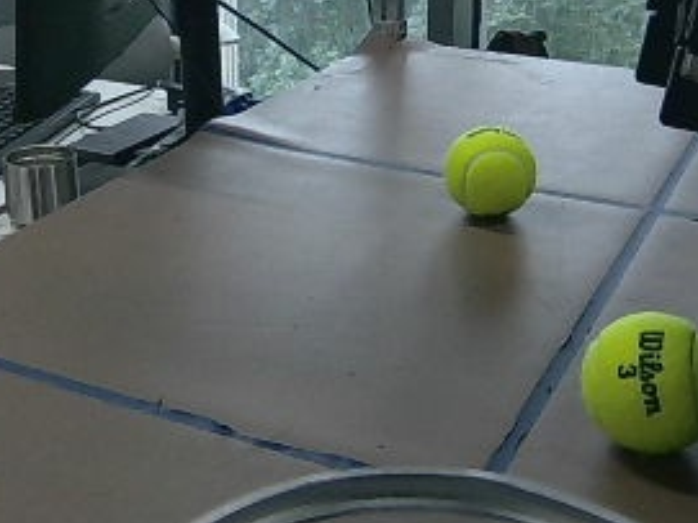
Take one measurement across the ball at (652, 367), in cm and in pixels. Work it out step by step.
Real span ≈ 6.6 cm
Endpoints: (652, 313), (652, 452)
Span in the image = 452 − 313 = 139 px
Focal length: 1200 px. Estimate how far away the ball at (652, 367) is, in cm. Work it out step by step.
Distance from the camera = focal length × real span ÷ span in the image = 1200 × 6.6 ÷ 139 = 57.0 cm
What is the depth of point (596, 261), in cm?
81.7
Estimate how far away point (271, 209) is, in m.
0.904
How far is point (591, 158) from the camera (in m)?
1.023
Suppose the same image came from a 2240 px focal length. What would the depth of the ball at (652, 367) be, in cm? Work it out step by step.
Distance from the camera = focal length × real span ÷ span in the image = 2240 × 6.6 ÷ 139 = 106.4 cm
